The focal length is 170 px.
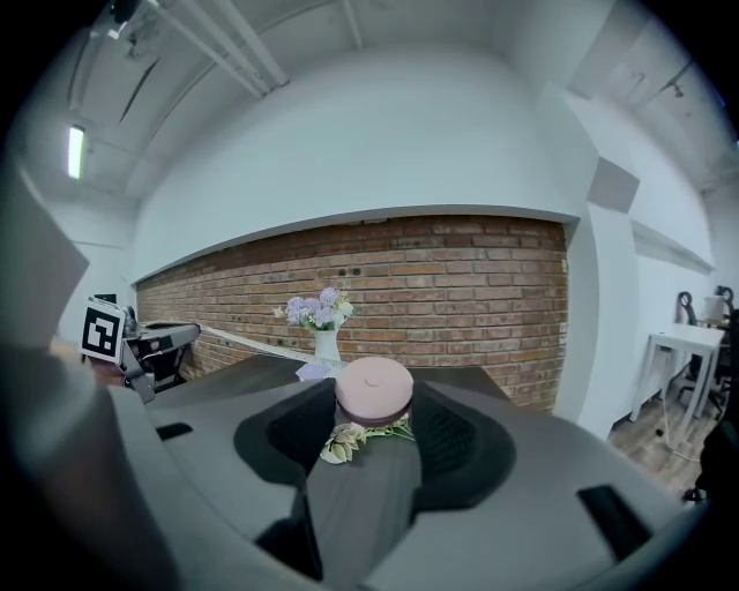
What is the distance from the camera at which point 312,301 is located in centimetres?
46.1

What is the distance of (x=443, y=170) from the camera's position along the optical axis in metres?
0.569

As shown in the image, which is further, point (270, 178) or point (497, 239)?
point (270, 178)

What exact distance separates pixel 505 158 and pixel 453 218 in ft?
1.180

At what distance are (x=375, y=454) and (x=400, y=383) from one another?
34.3cm

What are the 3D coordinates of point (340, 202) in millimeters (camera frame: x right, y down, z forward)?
(-133, -385, 660)

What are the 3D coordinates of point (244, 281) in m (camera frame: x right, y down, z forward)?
(-0.798, -0.094, 0.940)

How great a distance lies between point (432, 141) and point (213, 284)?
63.18 inches

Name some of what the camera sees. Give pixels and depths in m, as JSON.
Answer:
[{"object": "pink tape measure case", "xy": [373, 388], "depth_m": 0.096}]

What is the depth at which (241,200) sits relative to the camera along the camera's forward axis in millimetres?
788

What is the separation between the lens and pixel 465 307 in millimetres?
688

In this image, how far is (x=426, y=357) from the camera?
723 mm

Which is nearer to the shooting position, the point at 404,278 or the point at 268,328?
the point at 404,278

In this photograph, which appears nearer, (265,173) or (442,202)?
(442,202)

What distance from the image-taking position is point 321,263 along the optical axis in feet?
2.699

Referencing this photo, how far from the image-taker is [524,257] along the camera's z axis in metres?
0.624

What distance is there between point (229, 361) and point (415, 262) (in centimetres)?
137.8

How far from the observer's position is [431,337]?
0.720m
